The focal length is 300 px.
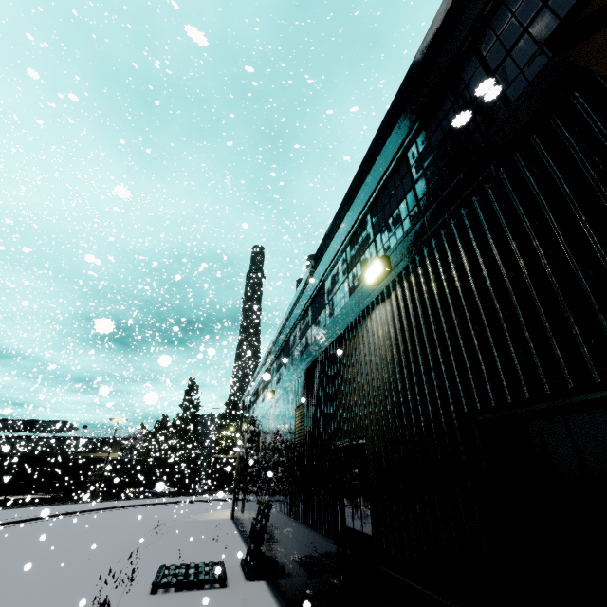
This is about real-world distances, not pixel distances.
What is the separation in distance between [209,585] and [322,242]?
9998 mm

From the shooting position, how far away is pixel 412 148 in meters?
4.64

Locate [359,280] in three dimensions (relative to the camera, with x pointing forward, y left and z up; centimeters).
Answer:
(588, -109, 45)

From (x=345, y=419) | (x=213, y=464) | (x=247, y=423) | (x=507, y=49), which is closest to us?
(x=507, y=49)

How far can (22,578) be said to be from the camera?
10031 mm

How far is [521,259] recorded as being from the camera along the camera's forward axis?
8.13 feet

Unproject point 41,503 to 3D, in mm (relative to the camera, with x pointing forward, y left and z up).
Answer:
(30391, 26259, -19991)

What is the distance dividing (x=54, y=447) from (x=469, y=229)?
63.0m

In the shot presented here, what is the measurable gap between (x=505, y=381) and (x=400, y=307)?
1.77 metres

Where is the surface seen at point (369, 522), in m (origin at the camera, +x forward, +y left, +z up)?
(4.43, -0.96, -3.19)

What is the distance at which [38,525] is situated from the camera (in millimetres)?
19641

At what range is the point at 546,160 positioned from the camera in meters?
2.38

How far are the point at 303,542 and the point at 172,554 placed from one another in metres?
8.53

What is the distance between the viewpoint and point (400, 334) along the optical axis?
4020 millimetres

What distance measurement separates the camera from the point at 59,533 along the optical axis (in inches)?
678

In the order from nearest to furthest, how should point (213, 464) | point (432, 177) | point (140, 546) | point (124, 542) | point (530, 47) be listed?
point (530, 47), point (432, 177), point (140, 546), point (124, 542), point (213, 464)

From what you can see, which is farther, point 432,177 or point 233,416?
point 233,416

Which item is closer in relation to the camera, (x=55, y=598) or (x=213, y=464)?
(x=55, y=598)

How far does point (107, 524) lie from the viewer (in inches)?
785

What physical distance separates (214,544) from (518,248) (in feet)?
53.8

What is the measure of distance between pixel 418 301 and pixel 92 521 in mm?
28651

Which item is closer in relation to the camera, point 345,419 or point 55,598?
point 345,419

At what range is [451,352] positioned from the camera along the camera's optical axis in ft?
10.1
